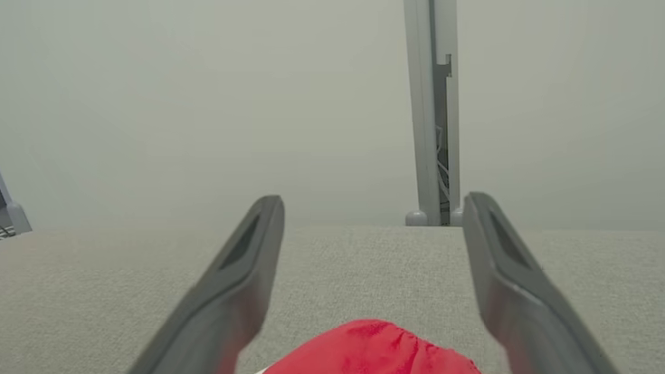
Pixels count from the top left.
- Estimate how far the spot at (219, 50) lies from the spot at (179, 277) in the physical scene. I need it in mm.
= 450
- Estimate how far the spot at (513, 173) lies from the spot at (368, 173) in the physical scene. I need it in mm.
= 236
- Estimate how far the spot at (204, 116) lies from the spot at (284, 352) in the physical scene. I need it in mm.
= 590
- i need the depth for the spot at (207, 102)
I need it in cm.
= 80.7
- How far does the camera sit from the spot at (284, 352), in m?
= 0.318
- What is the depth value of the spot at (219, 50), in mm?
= 753
